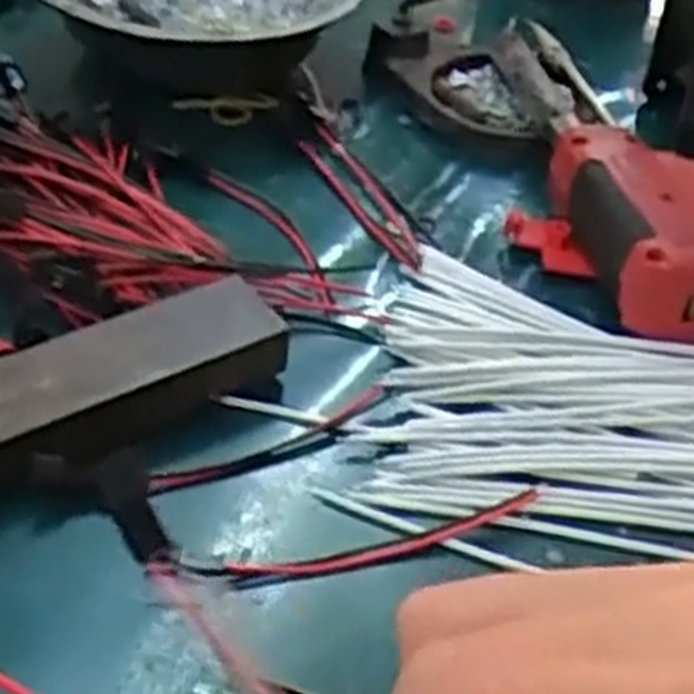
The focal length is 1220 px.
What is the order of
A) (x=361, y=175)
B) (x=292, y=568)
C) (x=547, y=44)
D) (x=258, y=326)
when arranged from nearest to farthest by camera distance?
(x=292, y=568) < (x=258, y=326) < (x=361, y=175) < (x=547, y=44)

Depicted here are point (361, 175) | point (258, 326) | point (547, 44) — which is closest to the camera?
point (258, 326)

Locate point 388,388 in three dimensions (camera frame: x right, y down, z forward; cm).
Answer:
(1.2, 1.2, 34.2)

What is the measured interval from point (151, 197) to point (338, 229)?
0.205 ft

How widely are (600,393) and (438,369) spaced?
4.5cm

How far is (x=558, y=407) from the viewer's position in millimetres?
335

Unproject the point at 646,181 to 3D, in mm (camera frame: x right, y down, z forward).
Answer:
(92, -51, 380)

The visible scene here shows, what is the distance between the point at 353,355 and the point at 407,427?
0.035 metres

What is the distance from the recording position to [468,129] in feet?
1.470

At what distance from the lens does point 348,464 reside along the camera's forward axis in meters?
0.322

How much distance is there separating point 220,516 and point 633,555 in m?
0.104

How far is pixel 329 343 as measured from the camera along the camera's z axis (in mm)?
357

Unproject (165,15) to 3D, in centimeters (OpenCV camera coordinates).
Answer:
(-7.5, -13.7, 50.6)

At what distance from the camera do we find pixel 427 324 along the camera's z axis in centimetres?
36.0

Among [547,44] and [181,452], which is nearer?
[181,452]

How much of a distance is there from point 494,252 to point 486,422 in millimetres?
90

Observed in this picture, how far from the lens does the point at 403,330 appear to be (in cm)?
35.9

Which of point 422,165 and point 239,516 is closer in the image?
point 239,516

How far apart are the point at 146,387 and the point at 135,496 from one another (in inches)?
4.64

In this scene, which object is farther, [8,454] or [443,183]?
[443,183]

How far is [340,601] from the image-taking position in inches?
11.32

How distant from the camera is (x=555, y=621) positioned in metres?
0.181

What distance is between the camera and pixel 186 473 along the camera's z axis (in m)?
0.314
